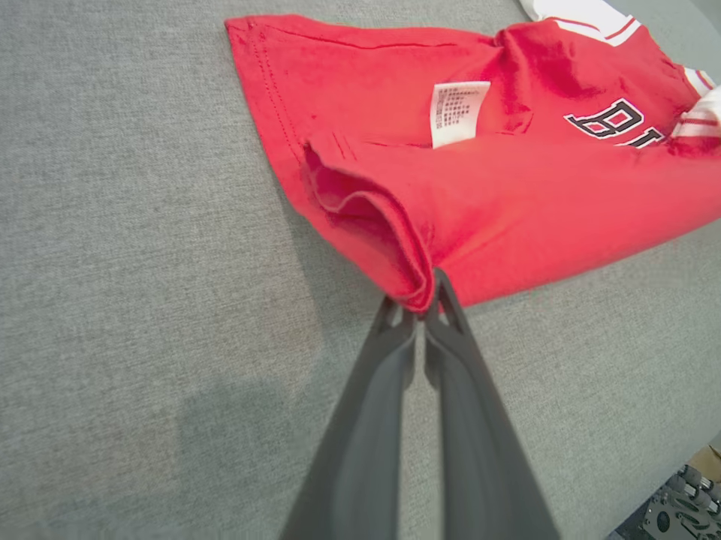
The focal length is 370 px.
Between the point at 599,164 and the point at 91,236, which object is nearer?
the point at 91,236

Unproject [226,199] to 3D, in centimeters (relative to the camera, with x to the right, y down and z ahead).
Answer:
(-6.2, -3.3, 18.0)

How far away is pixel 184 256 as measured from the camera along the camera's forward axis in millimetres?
170

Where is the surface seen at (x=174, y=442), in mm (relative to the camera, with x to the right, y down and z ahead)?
(-72, 68, 155)

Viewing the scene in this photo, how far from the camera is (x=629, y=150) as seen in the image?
23.1 centimetres

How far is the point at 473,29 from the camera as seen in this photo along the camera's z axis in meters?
0.26

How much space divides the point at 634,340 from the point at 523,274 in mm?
126

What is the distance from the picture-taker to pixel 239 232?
6.98 inches

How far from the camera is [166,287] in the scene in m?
0.17

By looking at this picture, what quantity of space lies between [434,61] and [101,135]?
18.9cm

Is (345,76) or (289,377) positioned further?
(345,76)

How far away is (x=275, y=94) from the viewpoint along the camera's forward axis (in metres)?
0.20

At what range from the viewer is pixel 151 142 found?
179 millimetres

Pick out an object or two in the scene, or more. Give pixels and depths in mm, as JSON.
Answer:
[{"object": "garment", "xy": [513, 202], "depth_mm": 170}]

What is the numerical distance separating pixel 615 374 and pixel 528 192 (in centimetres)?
13.9

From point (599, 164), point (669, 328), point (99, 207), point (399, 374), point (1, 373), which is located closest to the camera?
point (399, 374)

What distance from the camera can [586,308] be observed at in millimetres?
219

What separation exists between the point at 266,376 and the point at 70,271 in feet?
0.29
